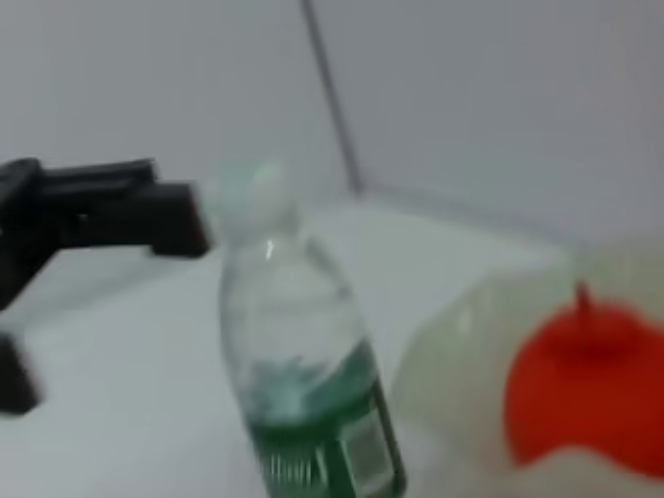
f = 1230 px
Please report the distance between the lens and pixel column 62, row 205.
15.1 inches

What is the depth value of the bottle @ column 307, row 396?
19.0 inches

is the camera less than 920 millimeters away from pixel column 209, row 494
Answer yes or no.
yes

